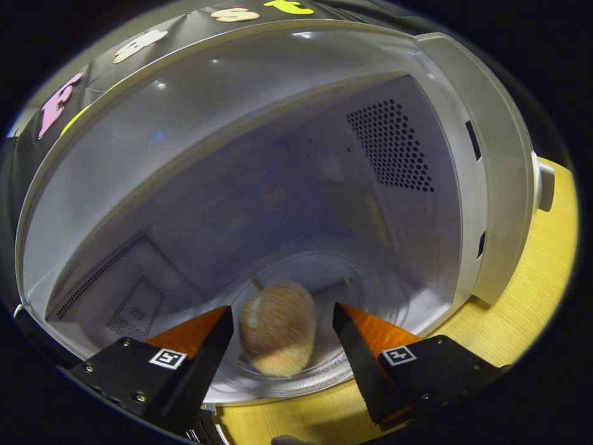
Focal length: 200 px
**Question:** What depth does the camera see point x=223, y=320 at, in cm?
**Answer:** About 11.8 centimeters.

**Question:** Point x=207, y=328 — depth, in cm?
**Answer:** About 9.6 centimeters.

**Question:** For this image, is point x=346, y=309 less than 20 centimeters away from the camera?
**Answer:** Yes.

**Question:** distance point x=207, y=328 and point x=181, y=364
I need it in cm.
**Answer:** About 4.7 centimeters.

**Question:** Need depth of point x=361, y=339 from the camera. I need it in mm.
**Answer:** About 86 millimeters.

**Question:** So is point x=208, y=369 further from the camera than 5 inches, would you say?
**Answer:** No.

